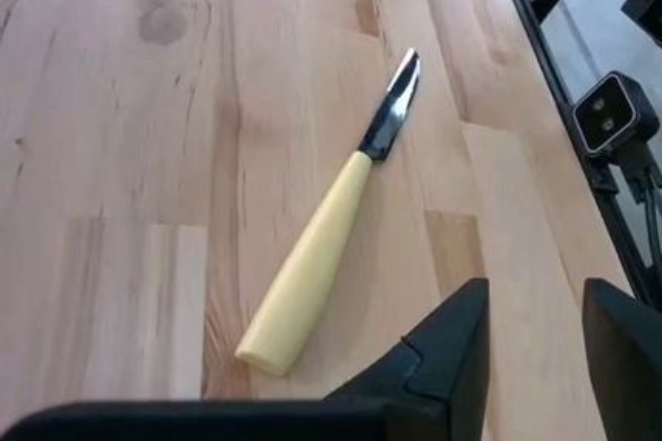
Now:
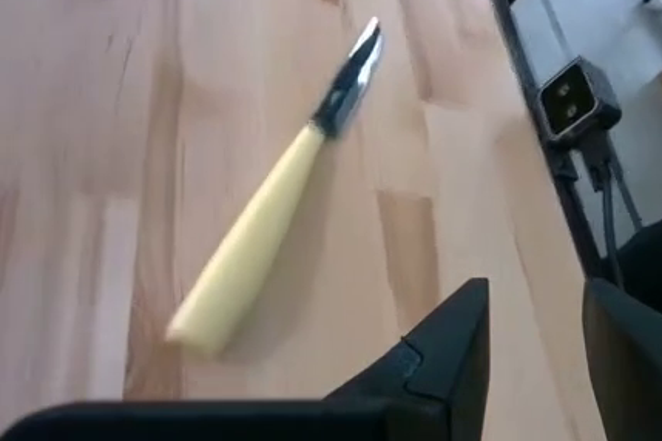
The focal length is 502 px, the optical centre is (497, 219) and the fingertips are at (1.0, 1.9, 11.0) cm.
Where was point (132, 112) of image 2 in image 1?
[197, 144]
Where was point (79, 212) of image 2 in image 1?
[154, 239]
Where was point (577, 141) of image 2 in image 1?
[615, 154]
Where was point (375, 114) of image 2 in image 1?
[419, 137]
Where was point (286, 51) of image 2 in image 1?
[332, 83]
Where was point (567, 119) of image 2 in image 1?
[603, 133]
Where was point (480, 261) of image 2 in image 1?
[527, 274]
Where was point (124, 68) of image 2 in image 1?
[189, 105]
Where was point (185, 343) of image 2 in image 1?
[254, 364]
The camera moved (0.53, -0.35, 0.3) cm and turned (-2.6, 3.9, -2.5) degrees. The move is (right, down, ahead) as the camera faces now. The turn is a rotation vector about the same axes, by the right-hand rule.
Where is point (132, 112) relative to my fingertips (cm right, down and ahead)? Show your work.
Match in image 1: (197, 144)
Lens distortion: small, but the shift is too small to rely on once the turn is undone
Estimated depth ~ 18.9 cm
Right of the camera ~ -13.9 cm
Down from the camera ~ -4.1 cm
From the fingertips = (right, down, depth) - fingertips = (-13.9, -4.1, 18.9) - (1.0, 1.9, 11.0) = (-14.9, -6.0, 7.9) cm
Between the fingers? no
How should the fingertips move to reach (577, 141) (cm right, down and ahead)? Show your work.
Match in image 1: (615, 154)
Lens distortion: small
Without the rotation = (615, 154) rotated by (2.6, -3.9, 2.5) degrees = (583, 136)
Disparity in x = 583 - 577 = 6 px, too small to triangulate
Estimated depth ~ 34.1 cm
Right of the camera = (x - centre x) * depth / focal length = (577 - 497) * 34.1 / 502 = 5.4 cm
Down from the camera = (y - centre y) * depth / focal length = (141 - 219) * 34.1 / 502 = -5.3 cm
From the fingertips = (right, down, depth) - fingertips = (5.4, -5.3, 34.1) - (1.0, 1.9, 11.0) = (4.4, -7.2, 23.1) cm
Between the fingers? no
